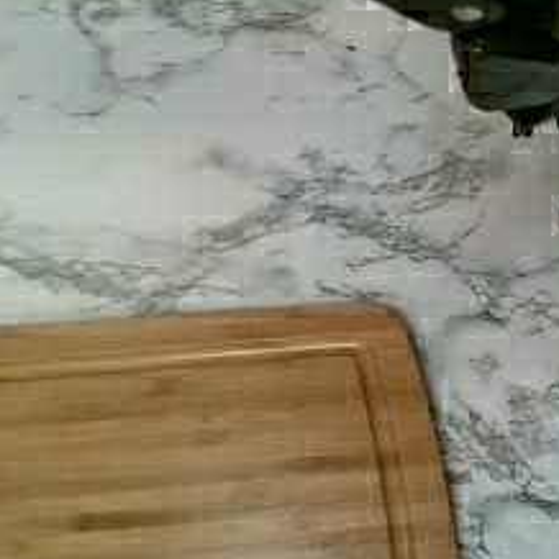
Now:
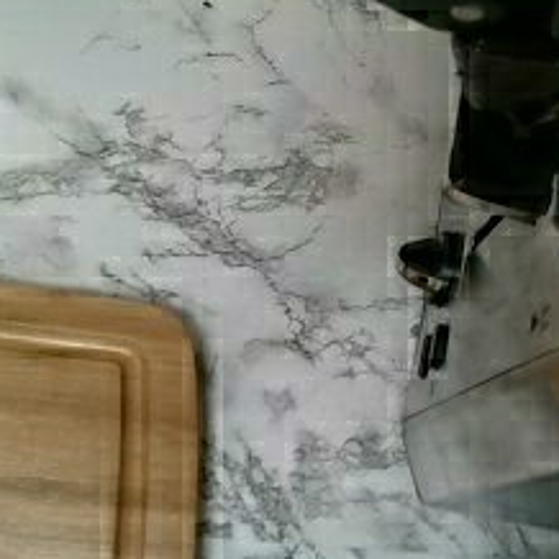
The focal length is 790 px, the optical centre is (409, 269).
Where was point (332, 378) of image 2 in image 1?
[524, 336]
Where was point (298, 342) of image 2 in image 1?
[488, 312]
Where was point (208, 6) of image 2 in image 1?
[352, 49]
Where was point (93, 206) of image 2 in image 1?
[300, 236]
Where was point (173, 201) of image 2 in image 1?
[359, 218]
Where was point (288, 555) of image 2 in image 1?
[523, 489]
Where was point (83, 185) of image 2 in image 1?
[288, 222]
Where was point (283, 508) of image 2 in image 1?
[509, 452]
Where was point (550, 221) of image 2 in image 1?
out of view
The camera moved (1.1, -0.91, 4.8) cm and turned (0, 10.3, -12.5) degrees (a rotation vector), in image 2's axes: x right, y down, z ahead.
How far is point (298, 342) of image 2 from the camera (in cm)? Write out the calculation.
Same point in image 1: (488, 312)
Lens distortion: small
Without the rotation = (488, 312) rotated by (0, -10.3, 12.5) degrees = (336, 313)
Disparity in x = 336 - 298 = 38 px
Pixels from centre = 336 - 409 = -73 px
Depth = (focal length * move right - pixels from centre * move ahead) / disparity = (790 * 1.1 - (-73) * 4.8) / 38 = (869 - (-350.4)) / 38 = 1219.4 / 38 = 32.1 cm
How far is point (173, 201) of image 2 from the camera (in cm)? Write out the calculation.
Same point in image 1: (359, 218)
Lens distortion: small
Without the rotation = (359, 218) rotated by (0, -10.3, 12.5) degrees = (227, 191)
Disparity in x = 227 - 173 = 54 px
Pixels from centre = 227 - 409 = -182 px
Depth = (focal length * move right - pixels from centre * move ahead) / disparity = (790 * 1.1 - (-182) * 4.8) / 54 = (869 - (-873.6)) / 54 = 1742.6 / 54 = 32.3 cm
